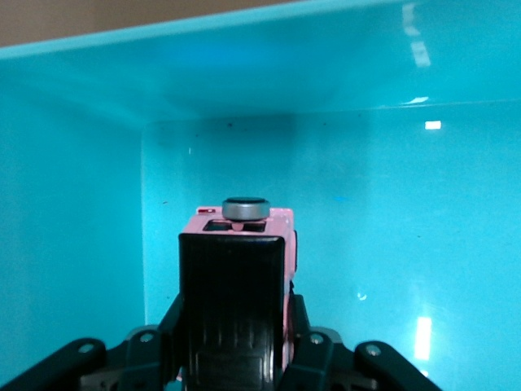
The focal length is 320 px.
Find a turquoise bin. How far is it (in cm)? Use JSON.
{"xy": [366, 114], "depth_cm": 18.4}
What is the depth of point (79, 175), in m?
0.175
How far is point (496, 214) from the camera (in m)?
0.171
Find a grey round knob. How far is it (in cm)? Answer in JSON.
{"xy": [238, 208], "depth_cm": 13.8}
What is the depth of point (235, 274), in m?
0.127
